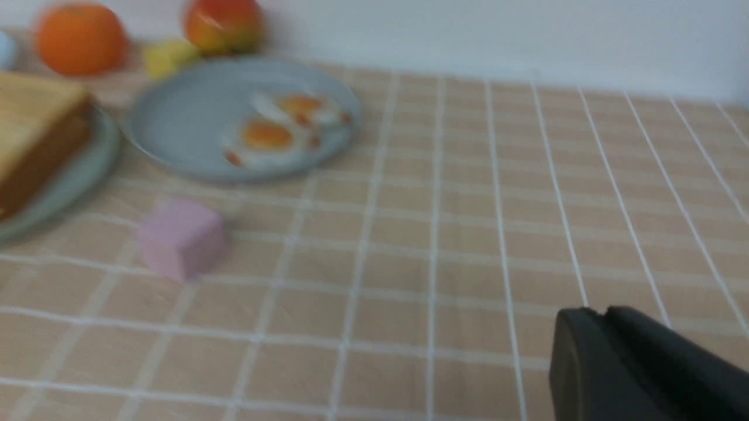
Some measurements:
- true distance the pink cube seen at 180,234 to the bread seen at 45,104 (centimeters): 16.5
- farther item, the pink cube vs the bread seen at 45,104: bread
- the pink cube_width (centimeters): 5.3
